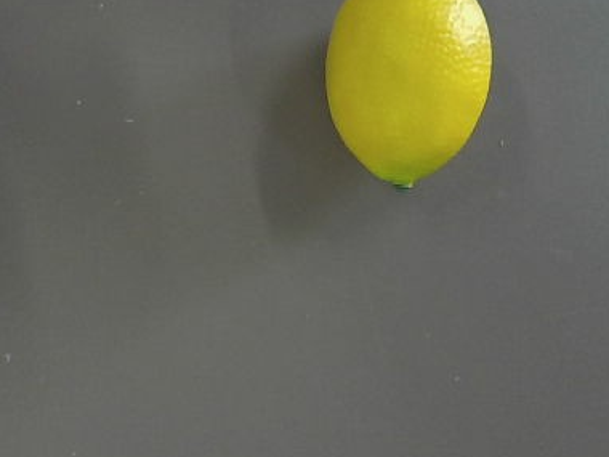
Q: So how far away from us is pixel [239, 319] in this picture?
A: Somewhere near 32.4 centimetres.
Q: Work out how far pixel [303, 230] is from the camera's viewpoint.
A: The camera is 33.0 centimetres from pixel [303, 230].
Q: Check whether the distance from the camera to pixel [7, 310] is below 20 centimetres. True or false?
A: false
